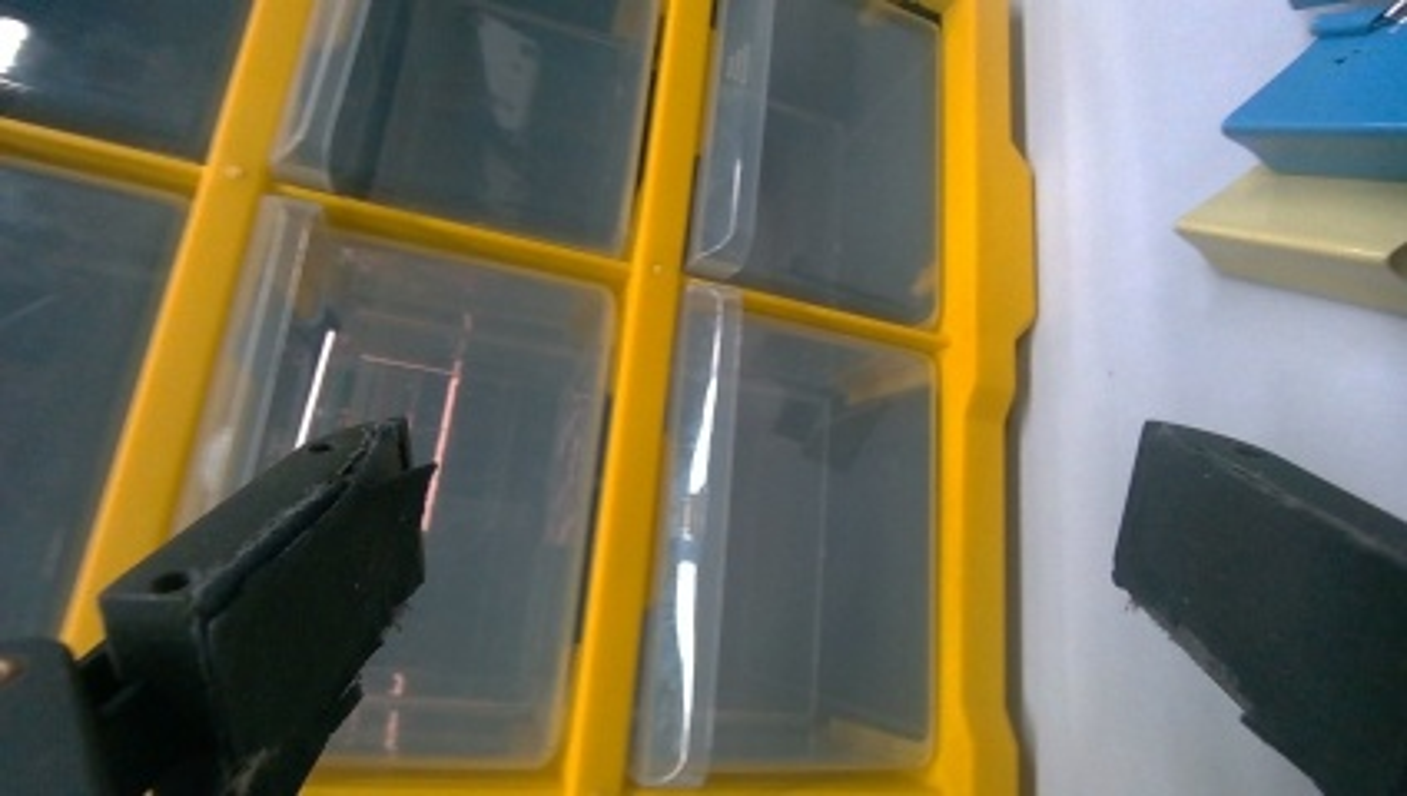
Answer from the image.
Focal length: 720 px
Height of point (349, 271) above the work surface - 18 centimetres
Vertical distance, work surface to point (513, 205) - 15 centimetres
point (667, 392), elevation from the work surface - 11 centimetres
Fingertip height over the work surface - 11 centimetres
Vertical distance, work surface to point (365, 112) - 19 centimetres
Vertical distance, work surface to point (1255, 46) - 0 centimetres
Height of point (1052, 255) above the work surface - 0 centimetres
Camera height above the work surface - 16 centimetres
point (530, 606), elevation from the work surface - 13 centimetres
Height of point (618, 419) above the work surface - 12 centimetres
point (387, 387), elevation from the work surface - 17 centimetres
